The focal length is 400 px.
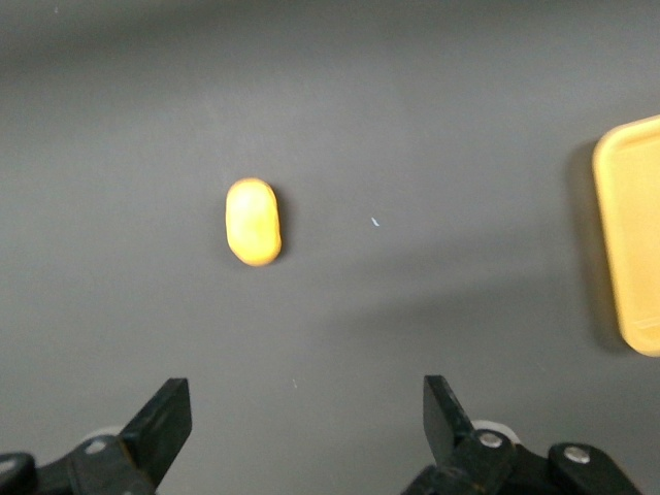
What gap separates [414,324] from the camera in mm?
486

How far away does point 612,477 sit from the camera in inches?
3.52

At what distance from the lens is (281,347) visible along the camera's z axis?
49.3 centimetres

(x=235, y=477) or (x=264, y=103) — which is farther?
(x=235, y=477)

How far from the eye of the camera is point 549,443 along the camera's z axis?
19.93 inches

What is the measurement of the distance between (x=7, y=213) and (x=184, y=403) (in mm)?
480

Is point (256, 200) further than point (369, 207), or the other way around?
point (369, 207)

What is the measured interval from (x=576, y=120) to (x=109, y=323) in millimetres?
602

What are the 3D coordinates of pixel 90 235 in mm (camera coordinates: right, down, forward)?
(-292, -20, 477)

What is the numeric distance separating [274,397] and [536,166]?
419 mm

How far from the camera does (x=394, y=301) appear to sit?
482 millimetres

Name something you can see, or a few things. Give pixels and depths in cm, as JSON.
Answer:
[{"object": "potato", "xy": [253, 221], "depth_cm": 41.7}]

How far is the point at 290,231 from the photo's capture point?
1.546 feet

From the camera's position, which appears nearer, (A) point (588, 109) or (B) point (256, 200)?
(B) point (256, 200)

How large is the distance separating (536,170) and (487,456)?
431 millimetres

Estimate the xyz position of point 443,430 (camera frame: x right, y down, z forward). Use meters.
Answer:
(0.034, 0.055, 0.122)

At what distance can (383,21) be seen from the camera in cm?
43.5

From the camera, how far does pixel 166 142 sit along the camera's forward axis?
1.503 ft
